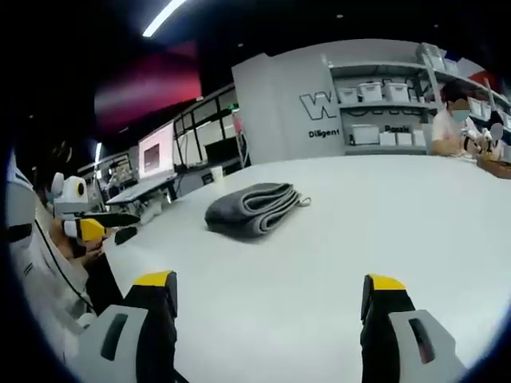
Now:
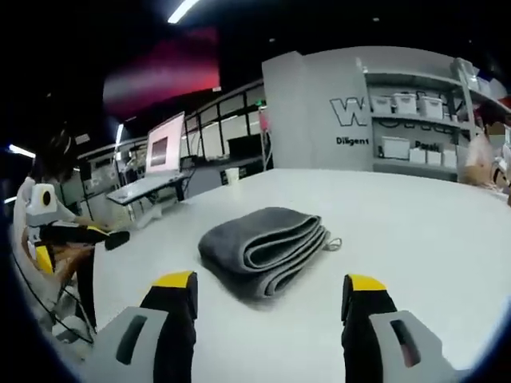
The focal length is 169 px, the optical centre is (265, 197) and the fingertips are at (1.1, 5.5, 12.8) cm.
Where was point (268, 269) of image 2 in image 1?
[259, 213]
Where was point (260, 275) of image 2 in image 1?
[254, 217]
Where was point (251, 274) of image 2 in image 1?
[247, 218]
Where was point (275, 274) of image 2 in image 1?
[264, 215]
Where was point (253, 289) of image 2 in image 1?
[250, 227]
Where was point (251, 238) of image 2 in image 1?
[246, 193]
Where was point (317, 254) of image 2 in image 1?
[293, 208]
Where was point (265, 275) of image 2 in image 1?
[257, 217]
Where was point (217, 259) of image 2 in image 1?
[222, 216]
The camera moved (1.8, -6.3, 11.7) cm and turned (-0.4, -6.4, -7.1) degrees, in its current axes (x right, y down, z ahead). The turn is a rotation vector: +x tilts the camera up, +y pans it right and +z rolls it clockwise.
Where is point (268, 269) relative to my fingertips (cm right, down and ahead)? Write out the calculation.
Match in image 1: (259, 213)
Lens distortion: too large to triangulate
Depth by eye ≈ 20.1 cm
Right of the camera ≈ 0.4 cm
Down from the camera ≈ 9.1 cm
From the fingertips = (right, down, depth) − fingertips = (0.4, 9.1, 20.1) − (1.1, 5.5, 12.8) = (-0.7, 3.6, 7.3) cm
Would closing now pinch that exact spot? no
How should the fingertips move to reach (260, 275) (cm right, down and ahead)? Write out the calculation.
Match in image 1: (254, 217)
Lens distortion: too large to triangulate
Depth by eye ≈ 19.3 cm
Right of the camera ≈ -0.6 cm
Down from the camera ≈ 9.6 cm
From the fingertips = (right, down, depth) − fingertips = (-0.6, 9.6, 19.3) − (1.1, 5.5, 12.8) = (-1.7, 4.1, 6.5) cm
Would closing now pinch that exact spot? no
